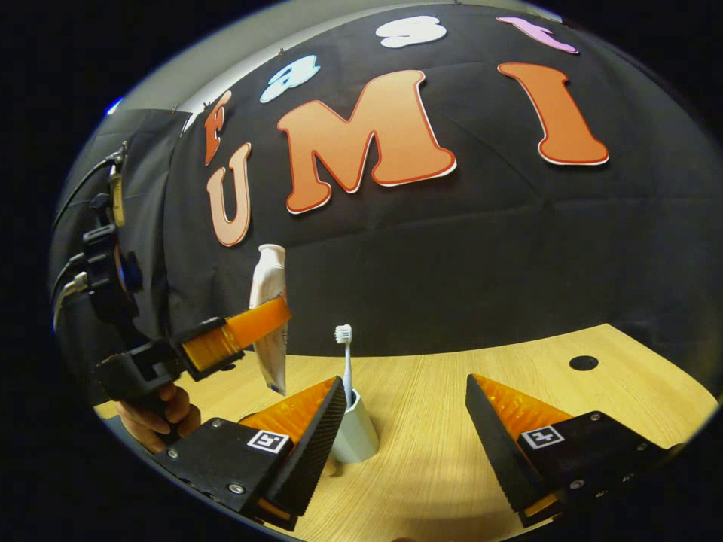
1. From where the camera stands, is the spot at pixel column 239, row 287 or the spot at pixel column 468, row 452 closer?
spot at pixel column 468, row 452
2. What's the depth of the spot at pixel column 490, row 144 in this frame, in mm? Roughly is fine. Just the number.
302
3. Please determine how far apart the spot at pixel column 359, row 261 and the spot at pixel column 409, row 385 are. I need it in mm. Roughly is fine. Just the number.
265
